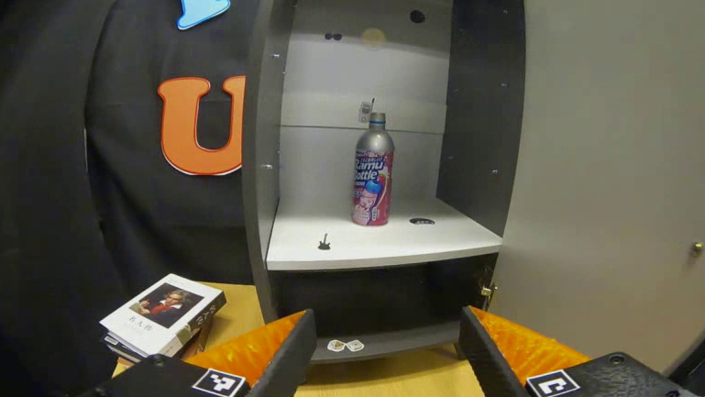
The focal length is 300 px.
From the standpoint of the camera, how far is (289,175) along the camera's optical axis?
569 mm

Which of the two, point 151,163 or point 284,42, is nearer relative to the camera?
point 284,42

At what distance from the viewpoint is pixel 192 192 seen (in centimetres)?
70.6

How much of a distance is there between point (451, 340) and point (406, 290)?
173 millimetres

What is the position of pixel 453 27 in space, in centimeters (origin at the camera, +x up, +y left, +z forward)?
(42.6, -20.8, 51.4)

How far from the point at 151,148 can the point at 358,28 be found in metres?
0.627

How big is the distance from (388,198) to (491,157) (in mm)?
184

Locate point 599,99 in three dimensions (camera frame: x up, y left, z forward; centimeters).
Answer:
(12.0, -25.9, 21.3)

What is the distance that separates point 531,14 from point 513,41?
0.062m

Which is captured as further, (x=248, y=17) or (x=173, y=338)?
(x=248, y=17)

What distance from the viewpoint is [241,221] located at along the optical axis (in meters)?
0.745

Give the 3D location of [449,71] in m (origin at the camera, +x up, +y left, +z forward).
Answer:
(0.307, -0.200, 0.546)

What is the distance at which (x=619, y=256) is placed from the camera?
20.1 cm

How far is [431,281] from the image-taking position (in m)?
0.604

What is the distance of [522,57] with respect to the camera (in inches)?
12.72

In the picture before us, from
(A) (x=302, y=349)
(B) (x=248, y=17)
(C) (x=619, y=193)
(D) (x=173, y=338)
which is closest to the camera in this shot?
(A) (x=302, y=349)

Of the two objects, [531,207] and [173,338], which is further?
[173,338]

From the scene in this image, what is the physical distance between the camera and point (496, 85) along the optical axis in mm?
395

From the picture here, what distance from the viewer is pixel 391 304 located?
1.725 ft

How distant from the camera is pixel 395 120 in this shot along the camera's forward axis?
0.572 m

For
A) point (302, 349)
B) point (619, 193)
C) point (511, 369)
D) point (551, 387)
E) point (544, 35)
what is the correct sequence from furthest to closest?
point (544, 35) > point (619, 193) > point (302, 349) > point (511, 369) > point (551, 387)

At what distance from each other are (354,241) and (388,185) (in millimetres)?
115

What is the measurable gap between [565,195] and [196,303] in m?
0.658
